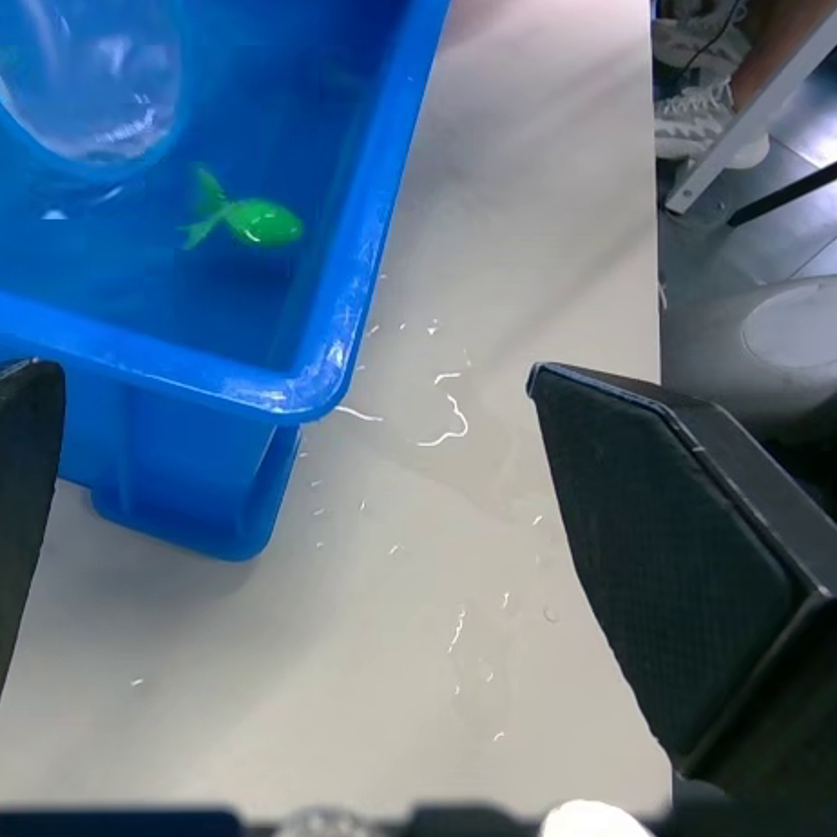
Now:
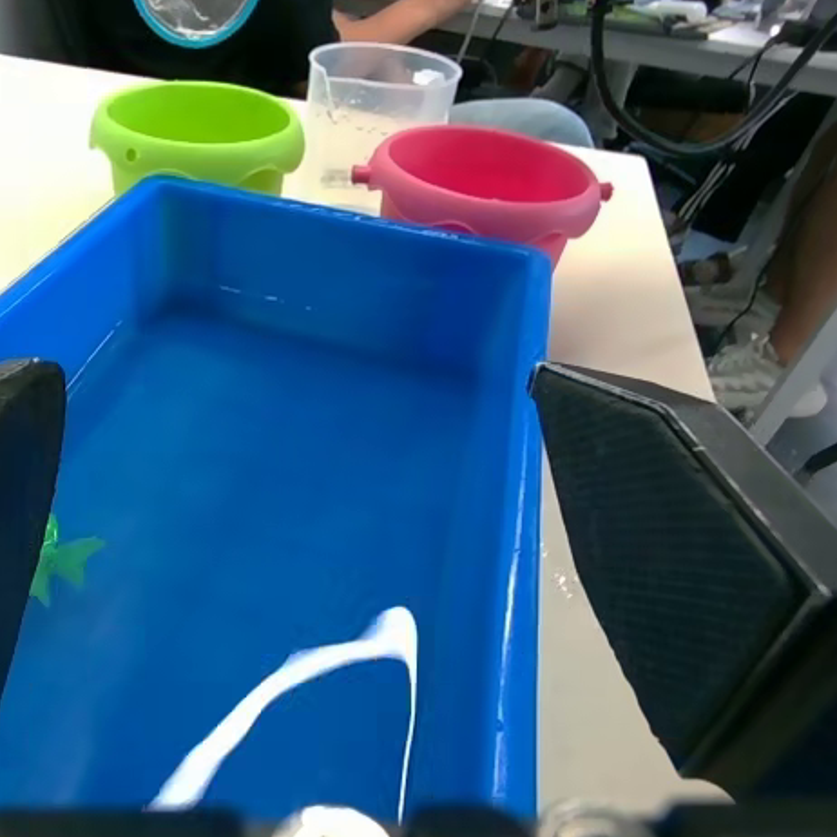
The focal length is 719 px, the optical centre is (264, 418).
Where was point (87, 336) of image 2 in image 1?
out of view
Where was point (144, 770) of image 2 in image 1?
hidden
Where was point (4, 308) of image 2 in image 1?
out of view
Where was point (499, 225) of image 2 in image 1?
out of view
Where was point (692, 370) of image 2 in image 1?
[642, 61]
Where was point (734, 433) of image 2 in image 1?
on the gripper
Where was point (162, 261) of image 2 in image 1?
out of view
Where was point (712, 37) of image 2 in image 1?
out of view
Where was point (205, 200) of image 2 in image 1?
out of view
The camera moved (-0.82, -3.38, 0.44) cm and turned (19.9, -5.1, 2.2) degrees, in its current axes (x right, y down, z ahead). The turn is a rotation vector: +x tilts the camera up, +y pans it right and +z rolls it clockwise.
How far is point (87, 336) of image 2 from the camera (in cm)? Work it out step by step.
Same point in image 1: out of view, so can't triangulate
Estimated depth ≈ 32.0 cm
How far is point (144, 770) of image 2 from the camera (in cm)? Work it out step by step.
Same point in image 1: hidden, so can't triangulate
Estimated depth ≈ 19.8 cm
